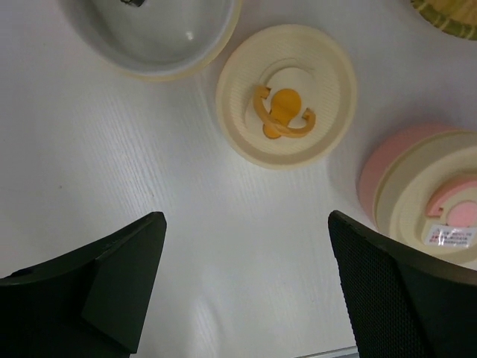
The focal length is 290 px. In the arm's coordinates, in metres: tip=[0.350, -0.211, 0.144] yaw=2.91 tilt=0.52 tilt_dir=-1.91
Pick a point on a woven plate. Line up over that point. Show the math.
Woven plate: pixel (455, 16)
Where the gripper would land: (237, 152)
Gap right in the picture: about 0.163 m
Gap up in the picture: about 0.106 m
Picture right, in the arm's axes = (cos(yaw), sin(yaw)) = (cos(2.91), sin(2.91)) = (-0.973, 0.230)
Picture up, in the arm's axes = (-sin(yaw), cos(yaw)) = (-0.230, -0.973)
Move = gap right * picture right + gap up * picture up = 0.163 * (-0.973, 0.230) + 0.106 * (-0.230, -0.973) = (-0.183, -0.066) m
Goal = tip + move = (0.350, -0.211) + (-0.183, -0.066) = (0.167, -0.277) m
Length of the move = sqrt((-0.183)^2 + (-0.066)^2) = 0.195 m
Lined up already (within 0.02 m)? 0.195 >= 0.02, so no
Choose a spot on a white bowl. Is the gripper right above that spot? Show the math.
White bowl: pixel (162, 40)
Where the gripper would land: (237, 152)
Gap right in the picture: about -0.056 m
Gap up in the picture: about 0.093 m
Picture right, in the arm's axes = (cos(yaw), sin(yaw)) = (cos(2.91), sin(2.91)) = (-0.973, 0.230)
Picture up, in the arm's axes = (-sin(yaw), cos(yaw)) = (-0.230, -0.973)
Move = gap right * picture right + gap up * picture up = -0.056 * (-0.973, 0.230) + 0.093 * (-0.230, -0.973) = (0.033, -0.103) m
Goal = tip + move = (0.350, -0.211) + (0.033, -0.103) = (0.383, -0.314) m
Length of the move = sqrt(0.033^2 + (-0.103)^2) = 0.108 m
Lined up (within 0.02 m)? 0.108 >= 0.02, so no
